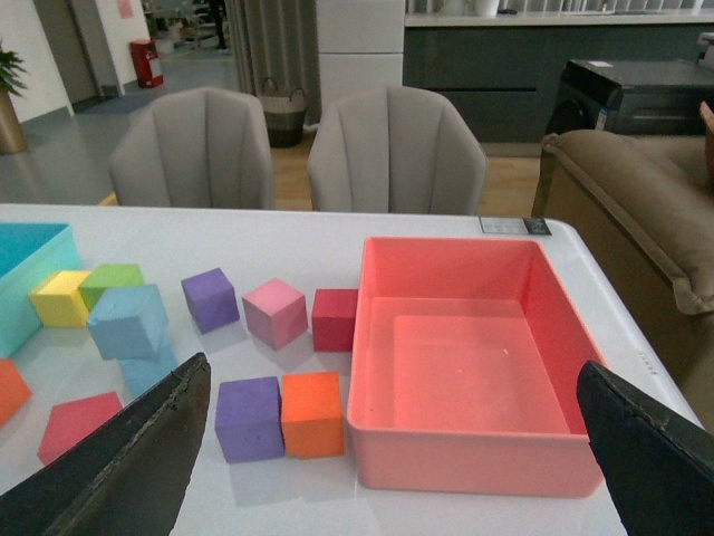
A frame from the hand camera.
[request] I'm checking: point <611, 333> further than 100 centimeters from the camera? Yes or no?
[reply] No
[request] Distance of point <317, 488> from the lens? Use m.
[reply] That's 0.427 meters.
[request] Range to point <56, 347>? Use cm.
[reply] It's about 59.3 centimeters away.
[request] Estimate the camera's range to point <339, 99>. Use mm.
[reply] Around 1189 millimeters.
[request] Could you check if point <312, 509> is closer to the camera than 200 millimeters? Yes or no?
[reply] No
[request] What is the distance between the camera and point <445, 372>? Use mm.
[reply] Point <445, 372> sits about 544 millimeters away.
